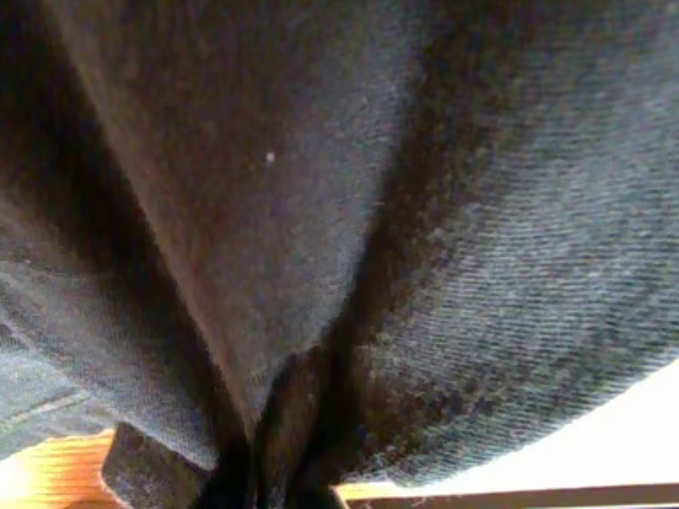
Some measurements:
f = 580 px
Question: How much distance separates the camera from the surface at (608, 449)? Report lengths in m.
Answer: Roughly 0.167 m.

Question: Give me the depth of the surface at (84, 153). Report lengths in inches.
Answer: 3.2 in or so.

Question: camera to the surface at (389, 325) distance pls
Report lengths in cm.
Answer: Roughly 9.4 cm.

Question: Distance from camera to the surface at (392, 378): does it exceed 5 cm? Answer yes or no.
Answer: yes

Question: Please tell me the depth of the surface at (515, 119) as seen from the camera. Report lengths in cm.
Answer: 7.2 cm.

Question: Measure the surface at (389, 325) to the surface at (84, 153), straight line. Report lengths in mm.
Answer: About 54 mm, straight-line.

